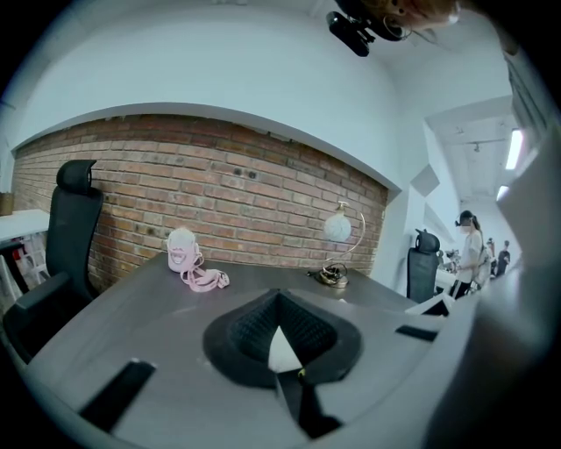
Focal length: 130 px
Prompt: Range to pixel (339, 295)? (in millimeters) A rough figure will do. Digits only.
Response: 498

Prompt: Distance of pixel (271, 106) from the lens? (in millimeters) A rough figure will do. Digits only.
Response: 456

Prompt: Give the depth of pixel (230, 113) relative to the camera. (in millimeters) A rough figure will do. Digits only.
Response: 441

Prompt: Compute the depth of pixel (365, 124) in camera coordinates. (in millimeters) A rough figure will do. Digits only.
Response: 616

Prompt: Figure out whether pixel (173, 140) or pixel (307, 268) is nearer the camera.
Response: pixel (173, 140)

Prompt: Say the depth of pixel (237, 230). (in millimeters) A rough figure will do. Digits only.
Response: 615

